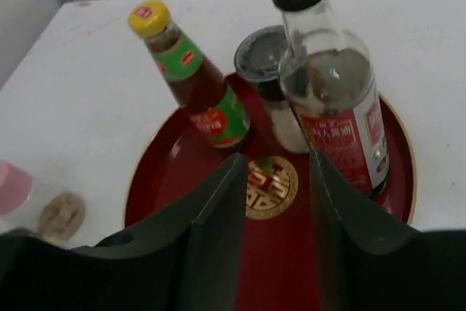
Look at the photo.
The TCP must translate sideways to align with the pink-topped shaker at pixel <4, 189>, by 270 millimeters to the left.
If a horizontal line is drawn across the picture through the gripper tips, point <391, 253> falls below it.
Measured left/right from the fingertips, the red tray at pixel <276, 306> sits 8 millimeters to the left.
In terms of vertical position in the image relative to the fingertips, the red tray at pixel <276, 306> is further down.
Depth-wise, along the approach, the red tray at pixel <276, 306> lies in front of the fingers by 13 millimeters.
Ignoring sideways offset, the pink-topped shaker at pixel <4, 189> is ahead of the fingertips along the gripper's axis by 109 millimeters.
